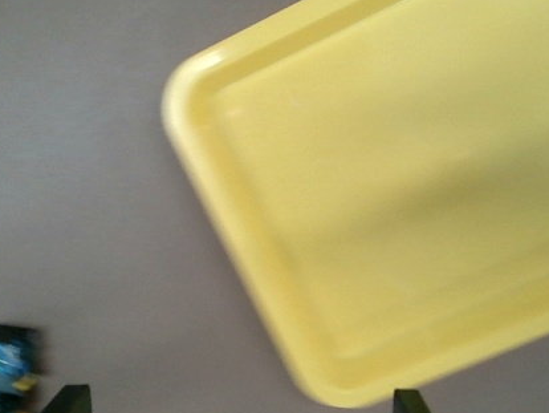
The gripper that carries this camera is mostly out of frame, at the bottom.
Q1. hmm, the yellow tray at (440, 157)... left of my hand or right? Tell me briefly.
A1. Right.

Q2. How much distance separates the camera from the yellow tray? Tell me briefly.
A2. That's 13.9 in.

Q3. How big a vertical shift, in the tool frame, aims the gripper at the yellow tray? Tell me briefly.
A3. Around 2.9 in up, I think.

